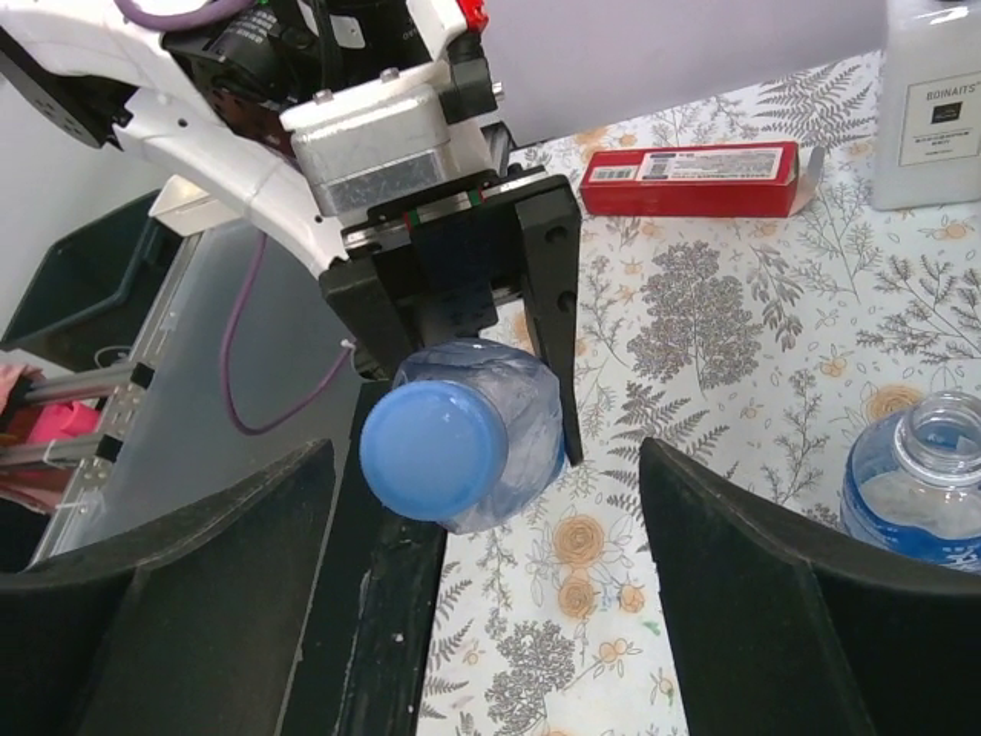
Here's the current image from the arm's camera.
To get the white bottle seen at (928, 146) sliding toward the blue cap seen at (434, 437), which side of it do I hit, left or right, camera view? Right.
If the arm was aimed at the white bottle seen at (928, 146) but stopped at the blue cap seen at (434, 437), on which side of its target did it miss, left or right? Left.
If a banner gradually covered the image from the bottom up, which of the blue cap seen at (434, 437) or the white bottle seen at (928, 146) would be hidden first? The blue cap.
